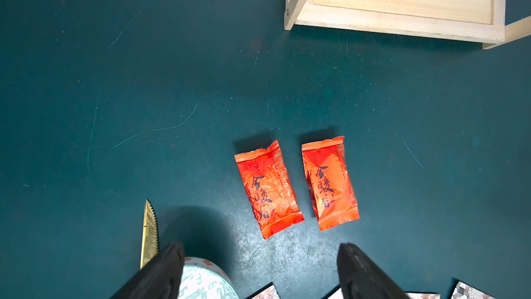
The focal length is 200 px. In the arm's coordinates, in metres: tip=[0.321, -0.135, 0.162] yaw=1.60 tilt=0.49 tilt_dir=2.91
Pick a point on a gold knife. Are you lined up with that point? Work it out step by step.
Gold knife: at (149, 221)
Going straight down, the gripper lands at: (245, 190)
Offset right in the image ~ -0.111 m
Offset up in the image ~ -0.036 m
Image right, in the arm's axes = (cos(yaw), sin(yaw)) = (cos(1.60), sin(1.60)) = (-0.029, 1.000)
Image up, in the arm's axes = (-sin(yaw), cos(yaw)) = (-1.000, -0.029)
Move = offset right * image right + offset up * image up = -0.111 * (-0.029, 1.000) + (-0.036) * (-1.000, -0.029) = (0.039, -0.110) m
Goal = tip + move = (0.321, -0.135) + (0.039, -0.110) = (0.360, -0.245) m
Distance to move = sqrt(0.039**2 + (-0.110)**2) = 0.117 m
Lined up (within 0.02 m)? 0.117 >= 0.02, so no
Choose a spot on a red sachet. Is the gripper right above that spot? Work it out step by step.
Red sachet: at (263, 171)
Going straight down, the gripper lands at: (245, 190)
Offset right in the image ~ 0.020 m
Offset up in the image ~ 0.019 m
Image right, in the arm's axes = (cos(yaw), sin(yaw)) = (cos(1.60), sin(1.60)) = (-0.029, 1.000)
Image up, in the arm's axes = (-sin(yaw), cos(yaw)) = (-1.000, -0.029)
Move = offset right * image right + offset up * image up = 0.020 * (-0.029, 1.000) + 0.019 * (-1.000, -0.029) = (-0.020, 0.019) m
Goal = tip + move = (0.321, -0.135) + (-0.020, 0.019) = (0.301, -0.116) m
Distance to move = sqrt((-0.020)**2 + 0.019**2) = 0.028 m
Lined up (within 0.02 m)? 0.028 >= 0.02, so no
